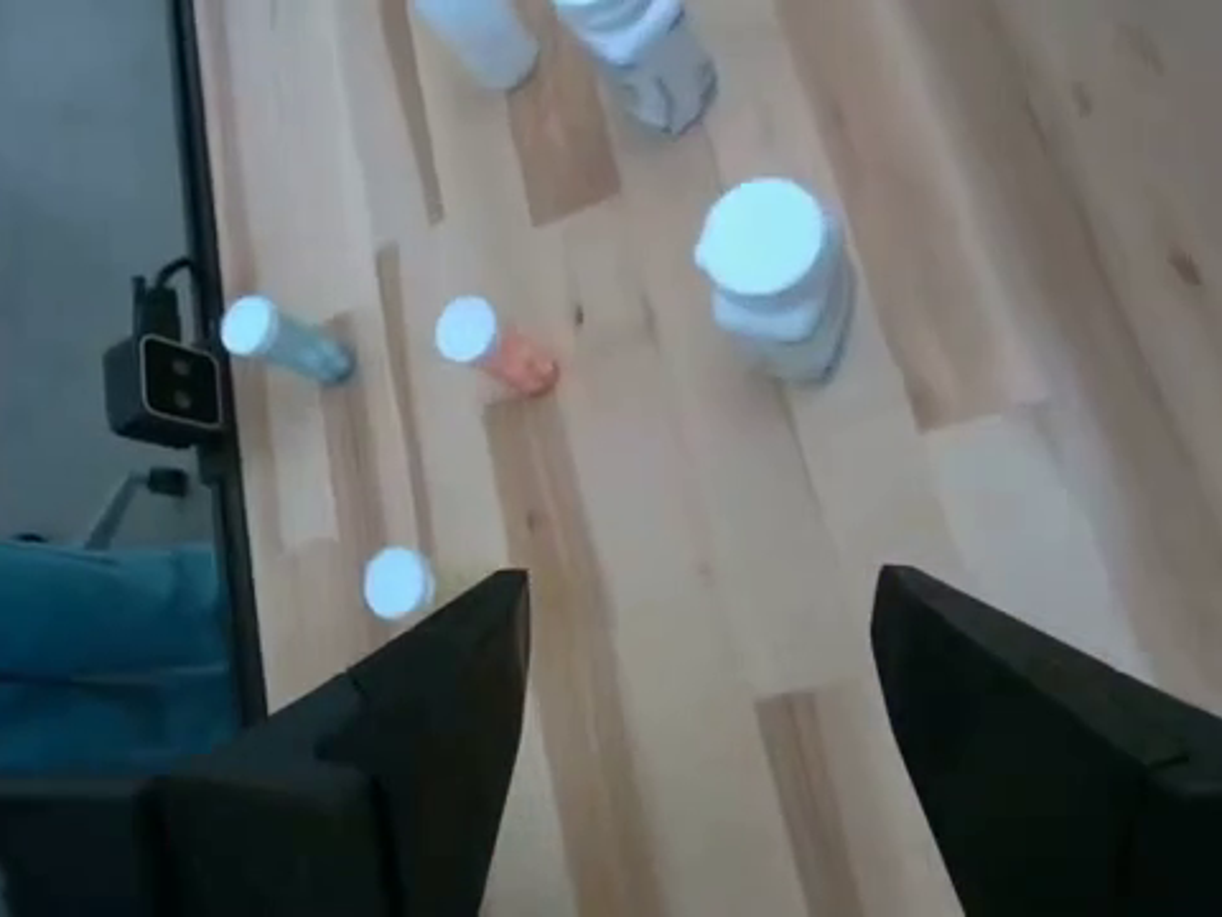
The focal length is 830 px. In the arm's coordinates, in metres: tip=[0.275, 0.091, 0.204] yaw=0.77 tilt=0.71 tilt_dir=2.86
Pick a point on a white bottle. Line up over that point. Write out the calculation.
White bottle: pixel (775, 258)
Spot straight below the gripper: (888, 646)
Error right in the image ≈ -0.014 m
Error up in the image ≈ 0.114 m
Image right, in the arm's axes = (cos(yaw), sin(yaw)) = (cos(0.77), sin(0.77)) = (0.718, 0.696)
Image up, in the arm's axes = (-sin(yaw), cos(yaw)) = (-0.696, 0.718)
Move = error right · image right + error up · image up = -0.014 · (0.718, 0.696) + 0.114 · (-0.696, 0.718) = (-0.089, 0.072) m
Target = tip + move = (0.275, 0.091) + (-0.089, 0.072) = (0.186, 0.163) m
Distance to move = √((-0.089)² + 0.072²) = 0.114 m
Already lined up (within 0.02 m)? 0.114 ≥ 0.02, so no
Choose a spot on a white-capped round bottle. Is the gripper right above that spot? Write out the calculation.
White-capped round bottle: pixel (497, 36)
Spot straight below the gripper: (888, 646)
Error right in the image ≈ -0.146 m
Error up in the image ≈ 0.274 m
Image right, in the arm's axes = (cos(yaw), sin(yaw)) = (cos(0.77), sin(0.77)) = (0.718, 0.696)
Image up, in the arm's axes = (-sin(yaw), cos(yaw)) = (-0.696, 0.718)
Move = error right · image right + error up · image up = -0.146 · (0.718, 0.696) + 0.274 · (-0.696, 0.718) = (-0.296, 0.095) m
Target = tip + move = (0.275, 0.091) + (-0.296, 0.095) = (-0.021, 0.186) m
Distance to move = √((-0.296)² + 0.095²) = 0.311 m
Lined up (within 0.02 m)? 0.311 ≥ 0.02, so no
